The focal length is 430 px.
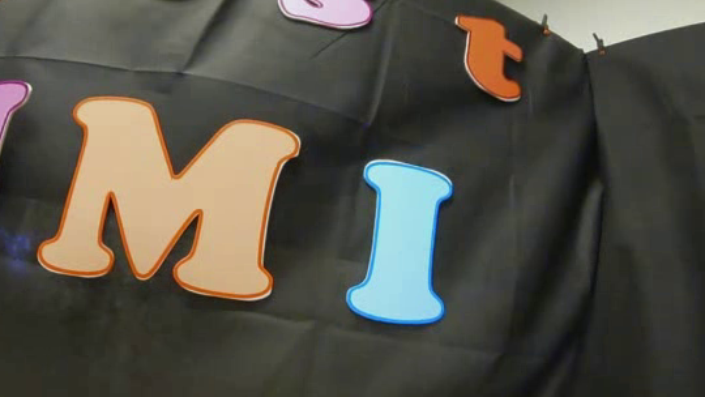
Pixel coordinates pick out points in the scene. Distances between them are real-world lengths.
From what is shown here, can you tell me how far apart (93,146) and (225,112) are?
0.648 ft

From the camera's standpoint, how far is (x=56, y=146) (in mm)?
497

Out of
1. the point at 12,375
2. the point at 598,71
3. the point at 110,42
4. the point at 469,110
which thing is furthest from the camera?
the point at 598,71

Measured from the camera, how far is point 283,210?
1.910ft

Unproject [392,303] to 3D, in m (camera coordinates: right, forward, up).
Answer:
(0.061, 0.599, -0.175)

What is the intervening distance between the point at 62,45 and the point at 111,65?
0.118 m

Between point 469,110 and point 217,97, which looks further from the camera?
point 469,110

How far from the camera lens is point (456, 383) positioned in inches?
23.50

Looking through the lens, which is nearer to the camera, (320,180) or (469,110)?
(320,180)

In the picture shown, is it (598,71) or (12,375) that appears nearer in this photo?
(12,375)

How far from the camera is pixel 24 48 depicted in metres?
0.492

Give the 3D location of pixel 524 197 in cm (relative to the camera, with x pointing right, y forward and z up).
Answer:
(32.7, 75.6, 1.5)

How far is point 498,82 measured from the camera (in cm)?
83.3

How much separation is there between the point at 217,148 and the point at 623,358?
0.862m

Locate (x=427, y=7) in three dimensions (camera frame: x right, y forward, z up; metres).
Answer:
(0.170, 0.839, 0.496)

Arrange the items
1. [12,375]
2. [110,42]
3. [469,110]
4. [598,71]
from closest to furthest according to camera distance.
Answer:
[12,375], [110,42], [469,110], [598,71]

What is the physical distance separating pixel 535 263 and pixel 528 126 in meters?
0.335

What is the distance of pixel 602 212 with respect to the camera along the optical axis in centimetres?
85.3

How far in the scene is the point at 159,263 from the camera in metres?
0.513

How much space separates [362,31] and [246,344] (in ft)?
2.096

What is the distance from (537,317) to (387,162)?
1.401 feet

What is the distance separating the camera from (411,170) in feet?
2.173

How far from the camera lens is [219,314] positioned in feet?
1.745
